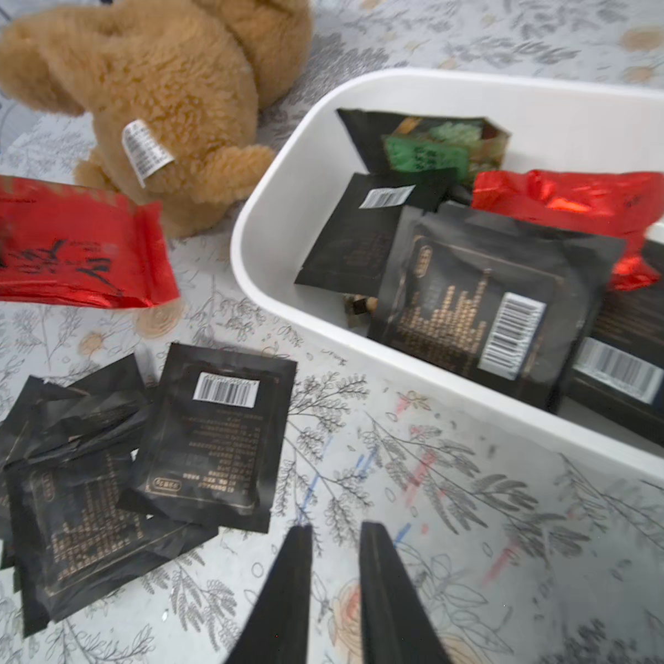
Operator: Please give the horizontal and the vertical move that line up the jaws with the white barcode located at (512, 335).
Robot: right by 79 millimetres and up by 11 millimetres
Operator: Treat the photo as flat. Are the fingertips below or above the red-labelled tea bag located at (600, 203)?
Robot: below
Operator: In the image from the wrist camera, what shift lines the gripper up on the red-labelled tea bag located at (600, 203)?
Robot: right by 120 millimetres and up by 61 millimetres
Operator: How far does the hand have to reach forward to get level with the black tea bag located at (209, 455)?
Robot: about 92 millimetres
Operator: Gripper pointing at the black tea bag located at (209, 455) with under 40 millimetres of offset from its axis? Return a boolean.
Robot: false
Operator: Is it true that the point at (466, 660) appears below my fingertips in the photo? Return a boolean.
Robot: true
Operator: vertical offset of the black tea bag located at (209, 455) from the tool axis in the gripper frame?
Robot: down by 60 millimetres
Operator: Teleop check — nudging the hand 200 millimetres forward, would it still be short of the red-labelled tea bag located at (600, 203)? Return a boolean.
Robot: false
